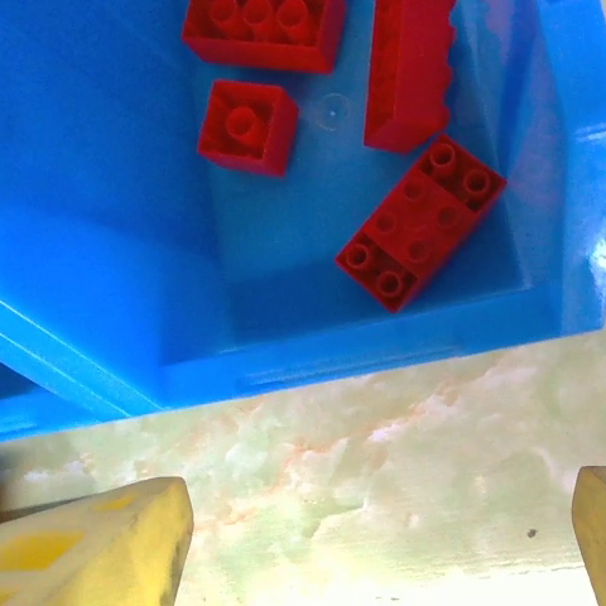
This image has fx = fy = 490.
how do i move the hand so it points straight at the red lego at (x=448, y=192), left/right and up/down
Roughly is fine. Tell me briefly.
3cm right and 3cm up.

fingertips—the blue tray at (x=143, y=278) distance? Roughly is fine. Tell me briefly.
My estimate: 12cm.

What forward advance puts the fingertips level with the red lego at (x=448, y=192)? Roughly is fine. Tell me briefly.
11cm.

